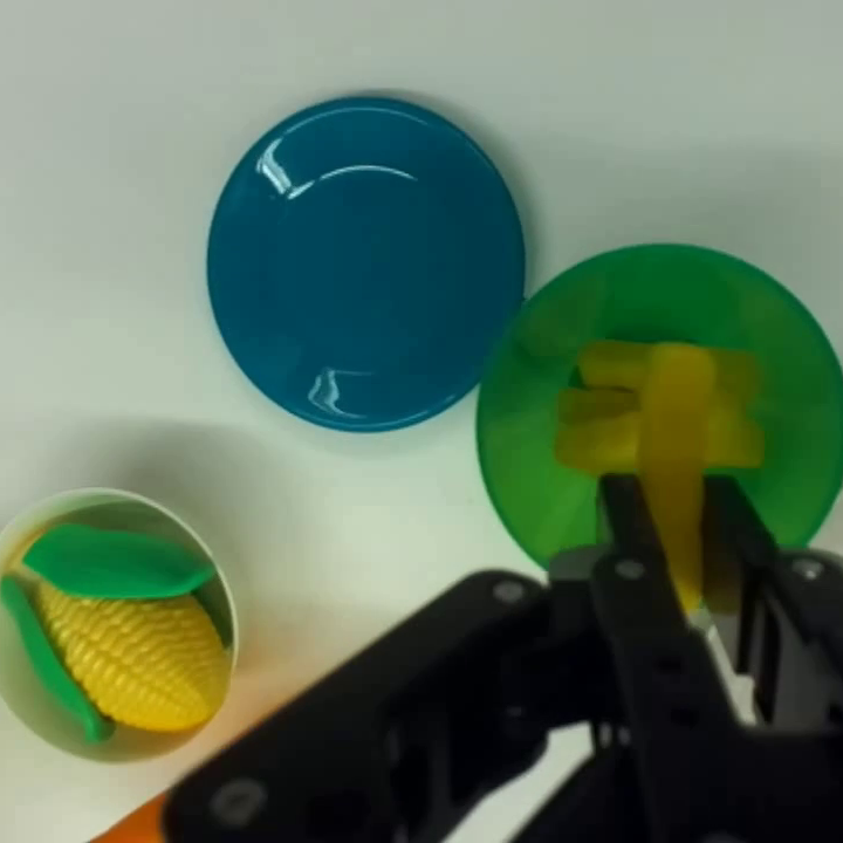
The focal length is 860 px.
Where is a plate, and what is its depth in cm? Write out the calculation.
Position in the image: (364, 255)
Endpoints: (283, 408), (442, 117)
Apparent span = sqrt((442 - 283)**2 + (408 - 117)**2) = 332 px
Physical span ~ 9.8 cm
Depth = focal length * physical span / apparent span = 860 * 9.8 / 332 = 25.4 cm
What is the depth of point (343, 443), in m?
0.270
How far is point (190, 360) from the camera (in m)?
0.274
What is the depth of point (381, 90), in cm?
25.9
